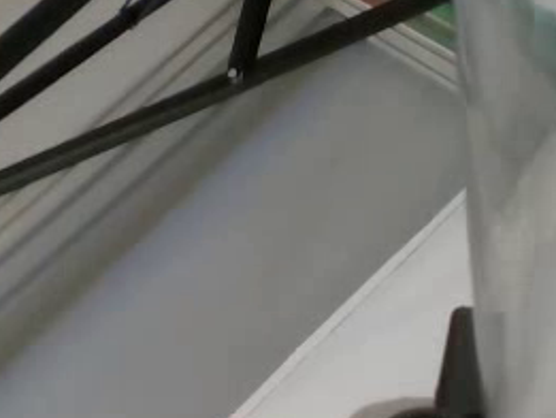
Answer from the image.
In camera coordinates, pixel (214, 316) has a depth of 1.00m.
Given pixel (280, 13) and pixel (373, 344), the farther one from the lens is pixel (280, 13).
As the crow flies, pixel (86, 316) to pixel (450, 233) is 0.32m.
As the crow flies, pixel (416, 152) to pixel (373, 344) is 0.18m.
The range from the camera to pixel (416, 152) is 1.00m.
